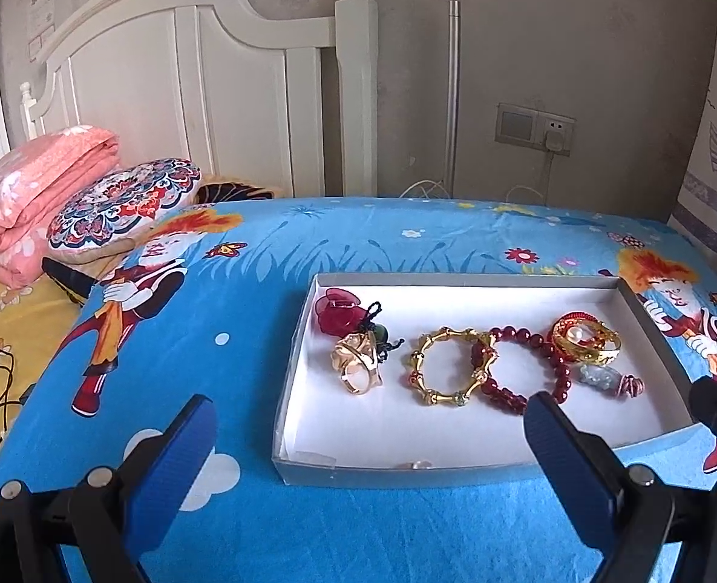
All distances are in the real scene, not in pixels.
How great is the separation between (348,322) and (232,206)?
12.16 inches

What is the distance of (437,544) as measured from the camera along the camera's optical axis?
164 mm

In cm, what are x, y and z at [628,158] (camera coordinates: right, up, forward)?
(60.3, 30.0, 63.7)

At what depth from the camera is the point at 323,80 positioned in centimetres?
72.3

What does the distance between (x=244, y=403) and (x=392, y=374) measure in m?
0.107

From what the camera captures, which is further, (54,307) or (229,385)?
(54,307)

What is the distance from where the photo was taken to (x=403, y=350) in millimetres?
274

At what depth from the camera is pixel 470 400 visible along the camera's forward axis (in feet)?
0.780

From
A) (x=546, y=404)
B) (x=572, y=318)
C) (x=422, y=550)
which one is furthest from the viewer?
(x=572, y=318)

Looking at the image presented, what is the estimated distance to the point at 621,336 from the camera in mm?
271

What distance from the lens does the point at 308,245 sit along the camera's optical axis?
40.4 centimetres

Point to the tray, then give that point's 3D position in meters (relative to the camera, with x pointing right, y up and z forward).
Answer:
[397, 474], at (0.019, -0.093, 0.174)

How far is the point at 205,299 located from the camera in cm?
33.5

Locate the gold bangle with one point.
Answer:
[448,368]

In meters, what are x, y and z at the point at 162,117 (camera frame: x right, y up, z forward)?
(-0.552, 0.484, 0.860)

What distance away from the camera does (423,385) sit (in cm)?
24.2

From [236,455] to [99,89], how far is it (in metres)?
1.242

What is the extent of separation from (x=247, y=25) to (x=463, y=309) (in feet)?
2.615

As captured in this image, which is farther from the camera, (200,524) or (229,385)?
(229,385)
